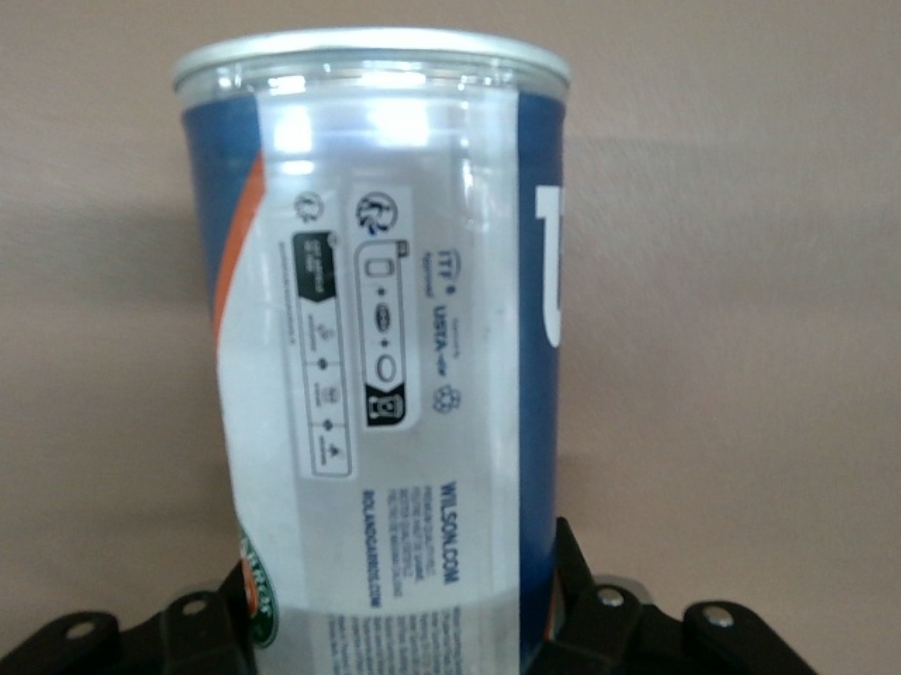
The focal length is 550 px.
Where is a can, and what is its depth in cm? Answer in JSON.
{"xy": [376, 168], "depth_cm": 8.0}
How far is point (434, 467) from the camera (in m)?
0.091
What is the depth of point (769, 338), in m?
0.172
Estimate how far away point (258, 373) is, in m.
0.090
